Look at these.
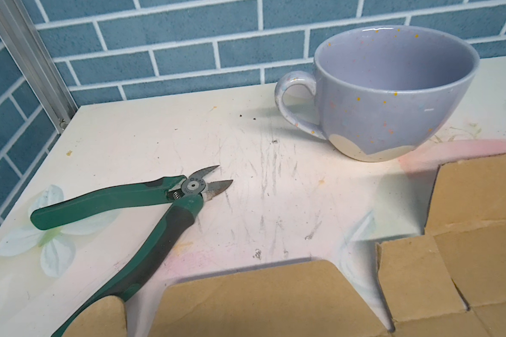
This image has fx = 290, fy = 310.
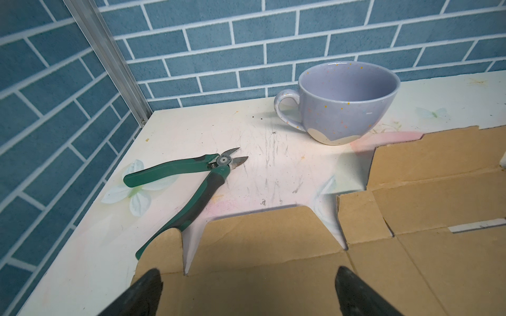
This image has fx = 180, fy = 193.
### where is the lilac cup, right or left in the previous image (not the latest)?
right

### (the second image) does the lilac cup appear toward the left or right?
right

